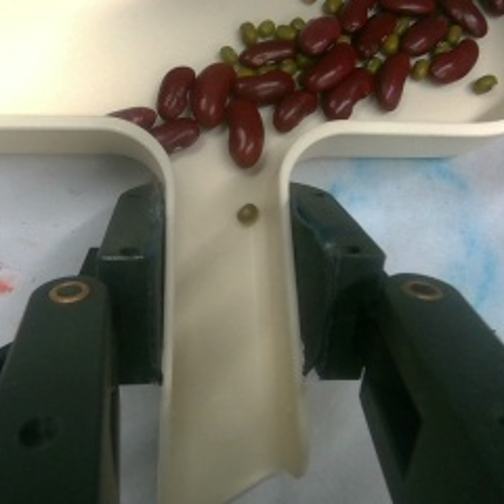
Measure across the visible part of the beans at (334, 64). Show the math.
Real size: about 1.5 cm
Edges: (310, 89), (352, 47)
Size in the image = sqrt((352 - 310)^2 + (89 - 47)^2) = 59 px
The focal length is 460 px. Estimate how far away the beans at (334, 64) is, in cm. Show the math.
Distance = focal length * real size / size in the image = 460 * 1.5 / 59 = 11.7 cm
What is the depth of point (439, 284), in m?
0.070
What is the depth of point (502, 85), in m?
0.112
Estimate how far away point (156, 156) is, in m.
0.090
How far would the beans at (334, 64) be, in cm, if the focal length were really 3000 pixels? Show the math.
Distance = focal length * real size / size in the image = 3000 * 1.5 / 59 = 76.3 cm
